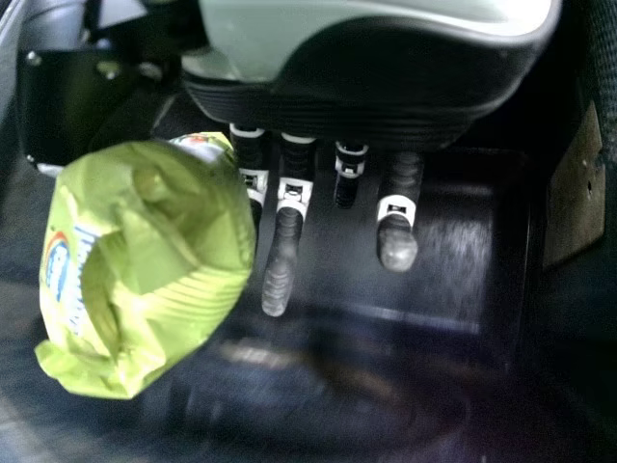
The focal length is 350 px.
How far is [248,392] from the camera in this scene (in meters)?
0.145

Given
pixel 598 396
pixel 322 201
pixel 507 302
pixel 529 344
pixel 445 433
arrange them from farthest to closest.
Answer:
pixel 322 201 → pixel 507 302 → pixel 529 344 → pixel 445 433 → pixel 598 396

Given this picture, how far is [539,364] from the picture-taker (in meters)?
0.165

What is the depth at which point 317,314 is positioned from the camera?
1.135ft

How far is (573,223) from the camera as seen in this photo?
0.147 meters

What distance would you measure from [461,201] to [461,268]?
2.61 inches

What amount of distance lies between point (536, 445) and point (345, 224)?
291 millimetres

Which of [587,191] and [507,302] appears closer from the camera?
[587,191]

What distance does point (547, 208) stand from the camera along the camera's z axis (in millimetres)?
210

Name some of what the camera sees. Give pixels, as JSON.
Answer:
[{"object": "packet", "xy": [146, 271]}]

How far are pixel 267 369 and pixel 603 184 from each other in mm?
179

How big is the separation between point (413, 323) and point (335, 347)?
0.078 metres

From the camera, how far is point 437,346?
29.4 cm

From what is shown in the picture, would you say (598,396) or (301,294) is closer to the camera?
(598,396)

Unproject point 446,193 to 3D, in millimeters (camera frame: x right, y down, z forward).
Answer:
(124, -16, 338)

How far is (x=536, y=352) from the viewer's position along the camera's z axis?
0.178 metres

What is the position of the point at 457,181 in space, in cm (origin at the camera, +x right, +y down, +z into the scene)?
(13.3, -2.7, 33.3)

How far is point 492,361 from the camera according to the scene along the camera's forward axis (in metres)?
0.258
